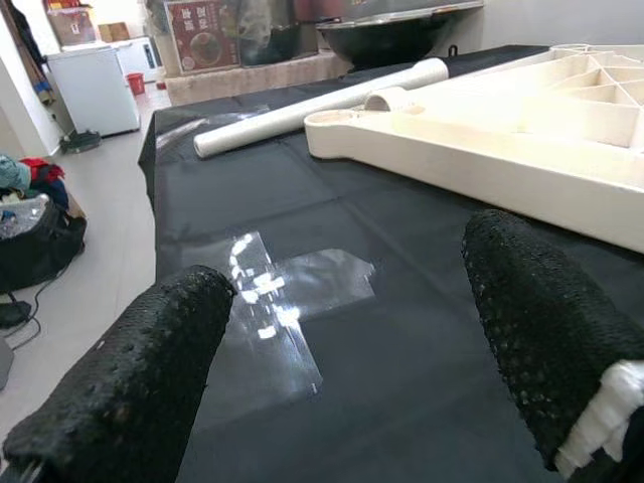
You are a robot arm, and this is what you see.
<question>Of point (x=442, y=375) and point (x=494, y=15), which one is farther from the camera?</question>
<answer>I think point (x=494, y=15).</answer>
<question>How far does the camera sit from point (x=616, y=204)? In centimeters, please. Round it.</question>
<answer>About 22 centimeters.</answer>
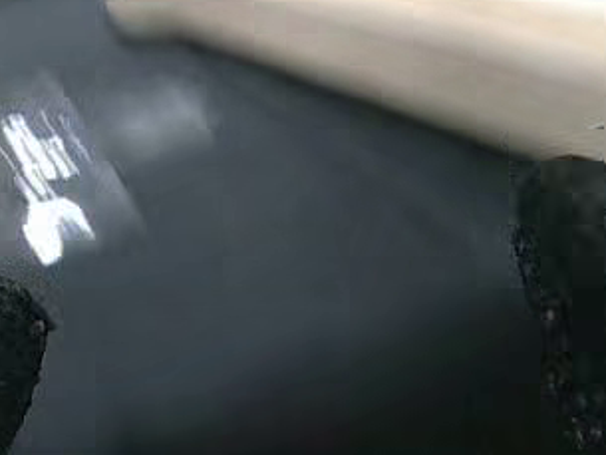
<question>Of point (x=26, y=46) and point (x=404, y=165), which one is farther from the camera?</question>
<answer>I think point (x=26, y=46).</answer>
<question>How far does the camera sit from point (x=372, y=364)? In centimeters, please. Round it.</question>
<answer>About 22 centimeters.</answer>
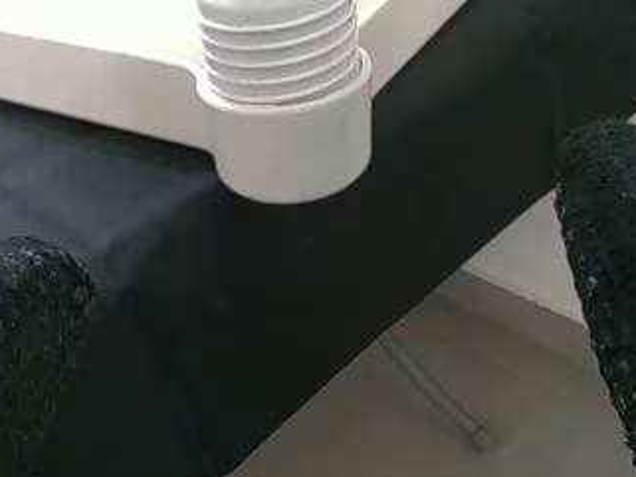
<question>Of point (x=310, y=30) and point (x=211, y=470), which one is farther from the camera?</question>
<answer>I think point (x=211, y=470).</answer>
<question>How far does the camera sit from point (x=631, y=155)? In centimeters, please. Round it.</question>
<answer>About 9 centimeters.</answer>
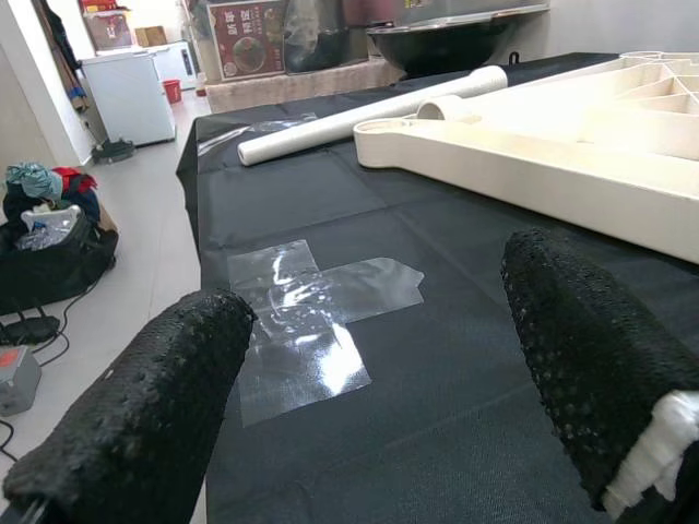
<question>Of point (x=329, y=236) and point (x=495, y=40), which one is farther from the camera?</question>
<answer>I think point (x=495, y=40).</answer>
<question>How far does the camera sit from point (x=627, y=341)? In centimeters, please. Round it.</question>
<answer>About 6 centimeters.</answer>
